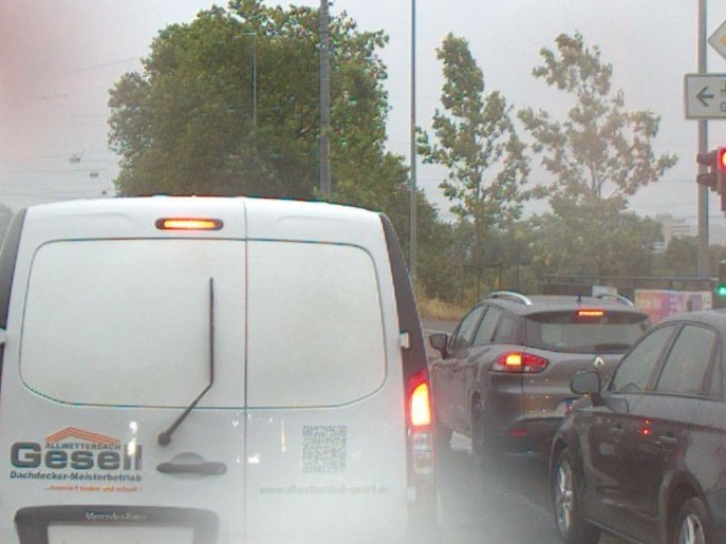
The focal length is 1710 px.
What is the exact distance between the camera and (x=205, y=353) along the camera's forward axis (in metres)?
5.73

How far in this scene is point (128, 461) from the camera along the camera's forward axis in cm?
569

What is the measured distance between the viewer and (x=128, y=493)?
569cm

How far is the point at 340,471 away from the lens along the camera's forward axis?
579 centimetres

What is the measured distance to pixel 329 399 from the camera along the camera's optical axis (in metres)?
5.78

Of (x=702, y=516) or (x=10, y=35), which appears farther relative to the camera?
(x=702, y=516)

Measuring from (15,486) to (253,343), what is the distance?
92 cm

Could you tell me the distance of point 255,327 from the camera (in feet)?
18.9

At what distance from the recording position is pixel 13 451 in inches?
225

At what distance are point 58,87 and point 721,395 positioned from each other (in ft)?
11.3

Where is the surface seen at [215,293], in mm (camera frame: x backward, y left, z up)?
(-5781, 503, -67)

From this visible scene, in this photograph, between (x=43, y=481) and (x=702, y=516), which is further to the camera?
(x=702, y=516)

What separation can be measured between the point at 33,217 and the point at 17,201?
0.14 meters

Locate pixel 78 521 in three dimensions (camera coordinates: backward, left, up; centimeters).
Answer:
(-567, 96, -80)

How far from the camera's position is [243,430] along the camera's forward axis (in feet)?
18.8

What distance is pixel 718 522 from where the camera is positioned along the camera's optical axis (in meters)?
7.46

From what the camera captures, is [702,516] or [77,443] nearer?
[77,443]

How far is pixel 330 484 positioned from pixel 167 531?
1.87 ft

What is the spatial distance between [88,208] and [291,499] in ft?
3.85

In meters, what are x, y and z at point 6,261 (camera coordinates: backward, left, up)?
(-5.75, 1.21, 0.04)

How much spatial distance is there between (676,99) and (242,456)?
1863cm
